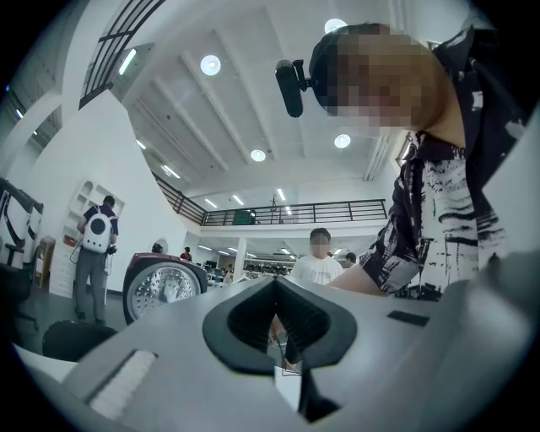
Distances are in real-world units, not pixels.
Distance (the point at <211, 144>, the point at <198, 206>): 10.0 feet
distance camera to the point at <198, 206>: 18.8 feet
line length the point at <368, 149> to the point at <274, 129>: 13.4 feet
